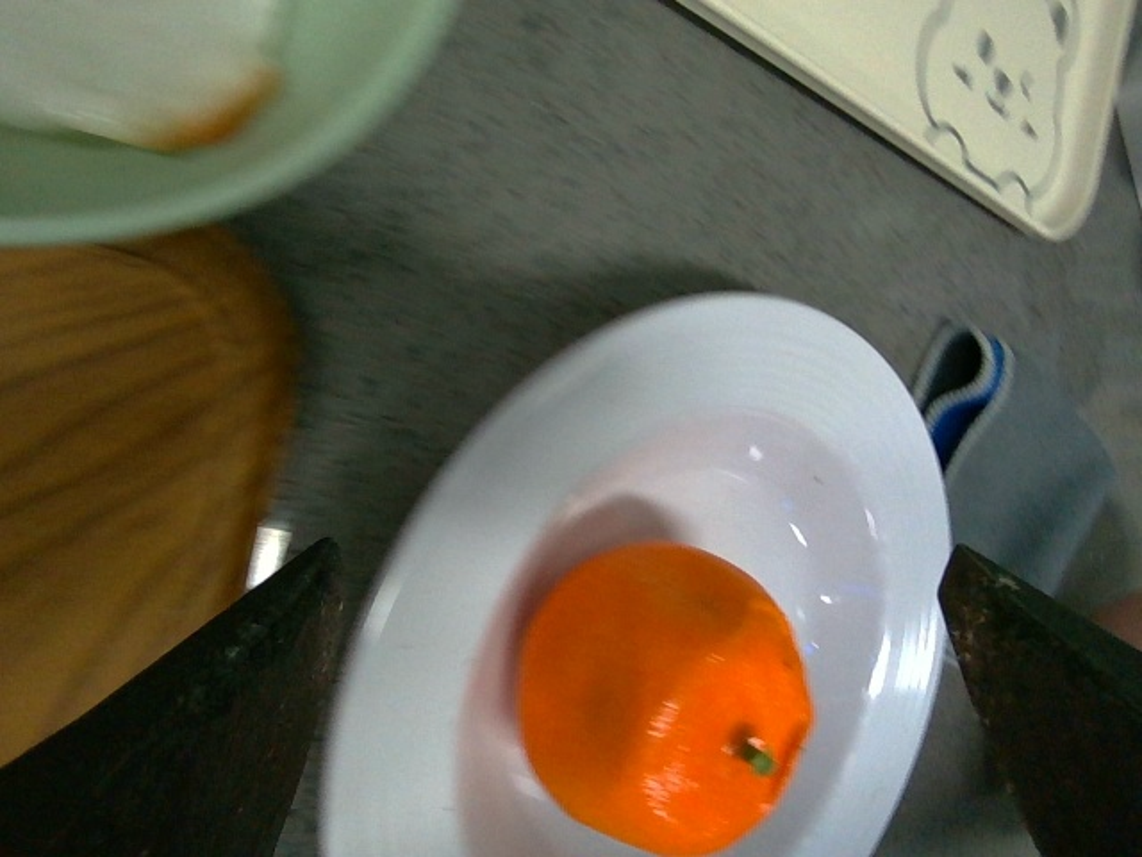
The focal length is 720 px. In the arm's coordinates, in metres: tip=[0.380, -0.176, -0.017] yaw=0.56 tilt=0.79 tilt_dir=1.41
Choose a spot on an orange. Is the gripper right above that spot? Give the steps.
Orange: at (664, 698)
Where the gripper would land: (477, 552)
Offset right in the image ≈ 0.034 m
Offset up in the image ≈ -0.029 m
Image right, in the arm's axes = (cos(yaw), sin(yaw)) = (cos(0.56), sin(0.56)) = (0.847, 0.531)
Image up, in the arm's axes = (-sin(yaw), cos(yaw)) = (-0.531, 0.847)
Move = offset right × image right + offset up × image up = 0.034 × (0.847, 0.531) + (-0.029) × (-0.531, 0.847) = (0.044, -0.007) m
New position = tip + move = (0.380, -0.176) + (0.044, -0.007) = (0.424, -0.183) m
Distance to move = √(0.044² + (-0.007)²) = 0.045 m
Lined up (within 0.02 m)? 0.045 ≥ 0.02, so no
